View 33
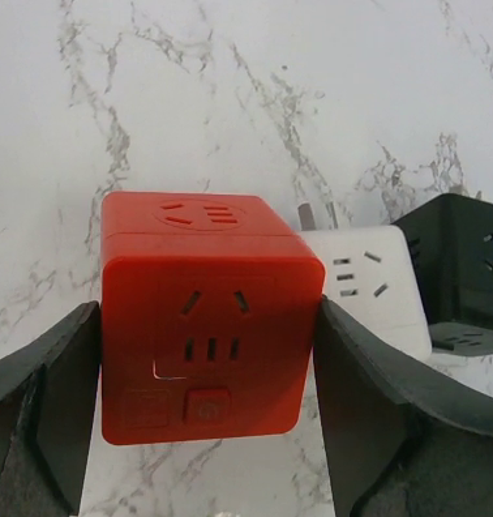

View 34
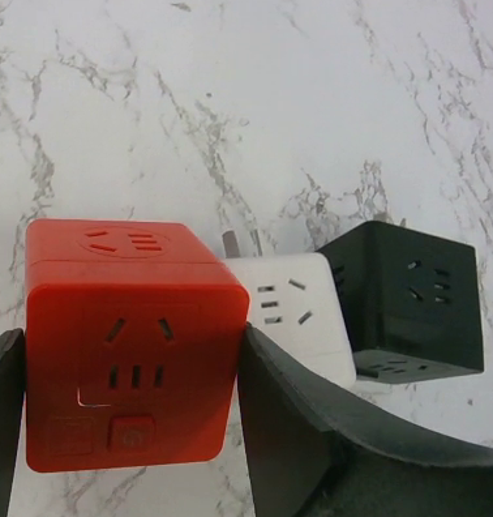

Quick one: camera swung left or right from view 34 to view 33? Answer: left
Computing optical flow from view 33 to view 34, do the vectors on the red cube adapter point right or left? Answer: left
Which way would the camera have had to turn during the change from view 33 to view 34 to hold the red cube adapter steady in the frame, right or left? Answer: left
